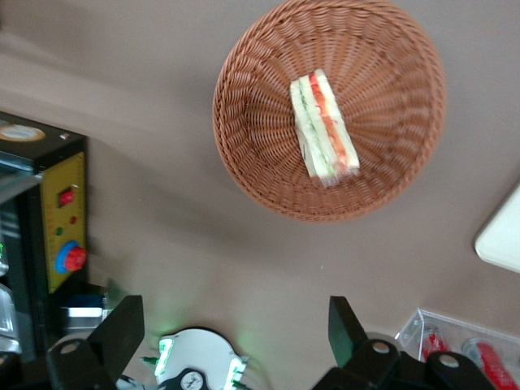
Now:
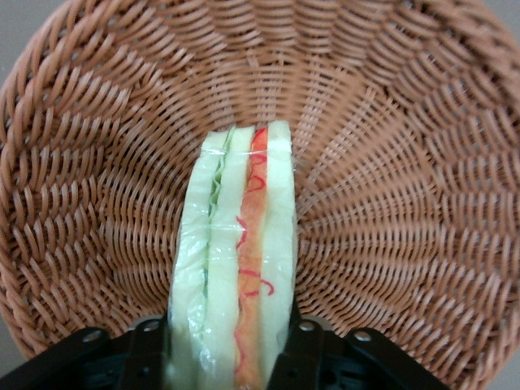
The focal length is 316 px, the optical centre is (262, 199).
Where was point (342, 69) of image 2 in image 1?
[338, 33]
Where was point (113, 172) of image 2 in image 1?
[249, 110]
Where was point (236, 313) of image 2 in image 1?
[316, 138]
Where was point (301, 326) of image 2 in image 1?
on the gripper
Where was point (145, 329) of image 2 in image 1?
on the gripper
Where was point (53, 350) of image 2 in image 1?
on the gripper
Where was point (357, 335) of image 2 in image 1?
on the gripper
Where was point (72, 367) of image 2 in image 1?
on the gripper
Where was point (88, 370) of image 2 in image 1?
on the gripper
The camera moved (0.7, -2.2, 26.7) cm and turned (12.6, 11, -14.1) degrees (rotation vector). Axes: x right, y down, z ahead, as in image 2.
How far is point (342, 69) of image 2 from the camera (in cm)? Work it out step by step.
Same point in image 1: (338, 33)
Lens distortion: small
Without the rotation = (338, 33) rotated by (-12.6, -11, 14.1) degrees = (299, 131)
Shift in y = 131 - 69 = 62 px
Pixels from centre = 131 - 199 = -68 px
Depth = (focal length * move down - pixels from centre * move ahead) / shift = (316 * (-2.2) - (-68) * 26.7) / 62 = (-695.2 - (-1815.6)) / 62 = 1120.4 / 62 = 18.1 cm
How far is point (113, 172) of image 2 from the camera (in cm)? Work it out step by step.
Same point in image 1: (249, 110)
Lens distortion: small
Without the rotation = (249, 110) rotated by (-12.6, -11, 14.1) degrees = (203, 172)
Shift in x = 203 - 113 = 90 px
Pixels from centre = 203 - 262 = -59 px
Depth = (focal length * move right - pixels from centre * move ahead) / shift = (316 * 0.7 - (-59) * 26.7) / 90 = (221.2 - (-1575.3)) / 90 = 1796.5 / 90 = 20.0 cm
